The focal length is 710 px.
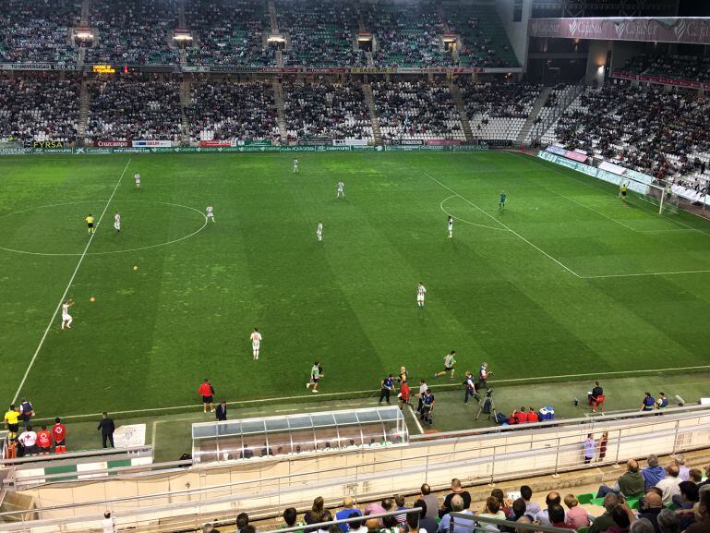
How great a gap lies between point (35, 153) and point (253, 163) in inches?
765

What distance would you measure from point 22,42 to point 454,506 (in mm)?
77311

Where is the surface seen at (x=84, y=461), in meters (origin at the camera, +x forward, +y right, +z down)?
(16.91, -6.43, 4.63)

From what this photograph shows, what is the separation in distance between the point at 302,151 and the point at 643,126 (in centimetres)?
3037

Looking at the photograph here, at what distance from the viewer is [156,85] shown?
74638 mm

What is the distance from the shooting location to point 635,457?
14840mm

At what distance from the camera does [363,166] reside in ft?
198

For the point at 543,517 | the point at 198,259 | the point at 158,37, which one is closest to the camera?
the point at 543,517

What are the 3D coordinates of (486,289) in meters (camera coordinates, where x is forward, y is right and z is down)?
(32.00, 5.90, 1.04)

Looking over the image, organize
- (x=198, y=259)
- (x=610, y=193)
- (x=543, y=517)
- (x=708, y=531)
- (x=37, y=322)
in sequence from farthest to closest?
(x=610, y=193) → (x=198, y=259) → (x=37, y=322) → (x=543, y=517) → (x=708, y=531)

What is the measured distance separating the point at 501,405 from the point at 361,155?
4574cm

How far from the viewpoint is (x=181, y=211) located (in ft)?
144

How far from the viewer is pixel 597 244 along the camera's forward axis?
39054mm

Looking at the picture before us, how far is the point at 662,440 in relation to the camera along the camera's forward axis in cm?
1536

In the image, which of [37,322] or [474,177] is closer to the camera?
[37,322]

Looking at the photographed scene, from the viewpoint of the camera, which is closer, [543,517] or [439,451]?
[543,517]

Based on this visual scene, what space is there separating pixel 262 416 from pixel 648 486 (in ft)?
42.7

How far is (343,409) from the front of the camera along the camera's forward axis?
73.1ft

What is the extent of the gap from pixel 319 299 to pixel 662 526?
22866 mm

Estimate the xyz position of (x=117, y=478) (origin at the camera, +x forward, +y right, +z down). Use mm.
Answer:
(13690, -4567, 4069)

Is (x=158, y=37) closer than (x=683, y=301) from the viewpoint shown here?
No

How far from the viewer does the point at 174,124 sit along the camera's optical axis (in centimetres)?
6914

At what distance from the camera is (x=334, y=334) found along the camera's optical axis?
2733cm
